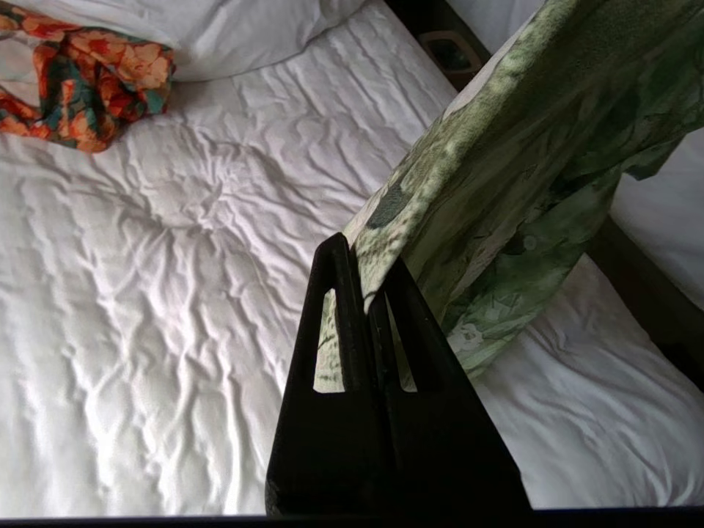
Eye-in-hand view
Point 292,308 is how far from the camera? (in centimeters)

Point 292,308 is at a depth of 73.1 cm.

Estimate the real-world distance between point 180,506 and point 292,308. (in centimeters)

A straight line from point 180,506 to point 292,308 would be 31.2 cm long.

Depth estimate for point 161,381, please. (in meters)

The range from the camera to point 161,381 is 0.633 m.

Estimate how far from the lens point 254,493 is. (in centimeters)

The camera is separated from point 254,493 by 58.3 cm.

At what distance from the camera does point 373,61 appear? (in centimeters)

From where the picture was taken, point 373,61 is about 106.6 cm away.

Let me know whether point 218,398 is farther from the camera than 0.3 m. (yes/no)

Yes.

